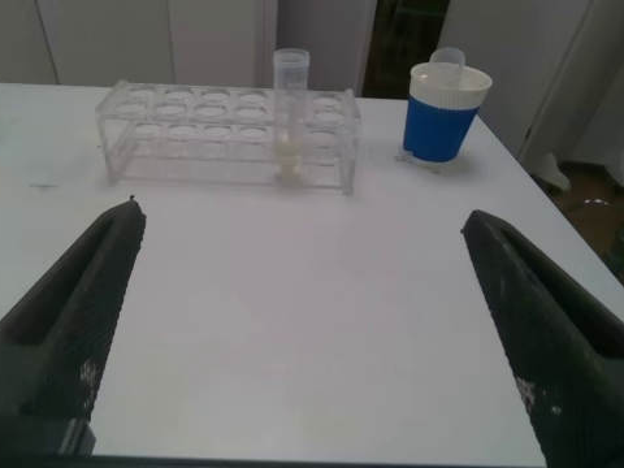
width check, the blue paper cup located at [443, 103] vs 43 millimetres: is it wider Yes
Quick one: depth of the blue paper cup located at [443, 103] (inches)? 16.0 inches
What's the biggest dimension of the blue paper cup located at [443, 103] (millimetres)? 98 millimetres
